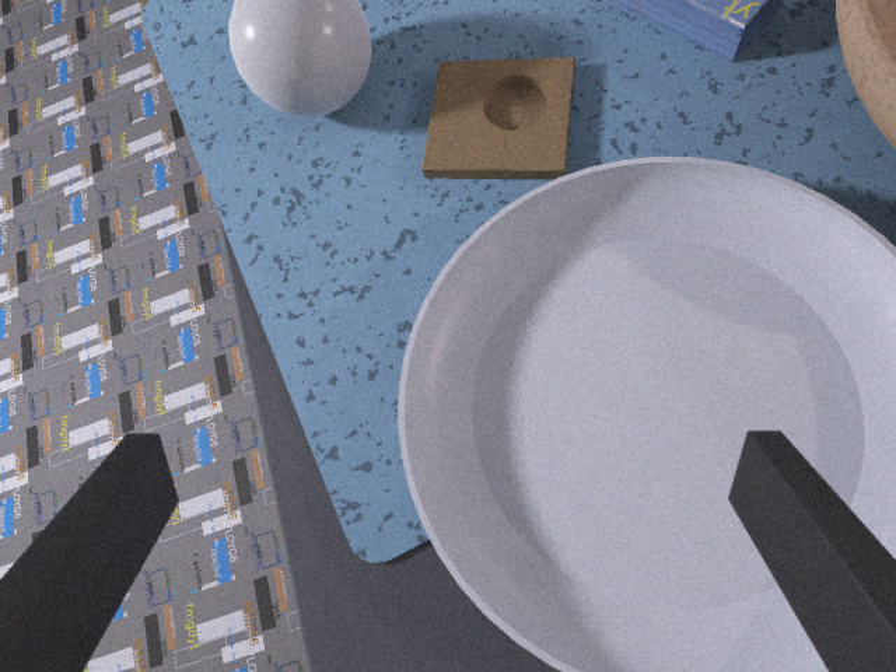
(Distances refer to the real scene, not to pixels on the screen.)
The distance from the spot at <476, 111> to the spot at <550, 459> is 168 mm.
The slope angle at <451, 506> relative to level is 36 deg.
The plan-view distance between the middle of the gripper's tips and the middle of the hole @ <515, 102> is 182 mm.
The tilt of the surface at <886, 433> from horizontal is 22 deg.
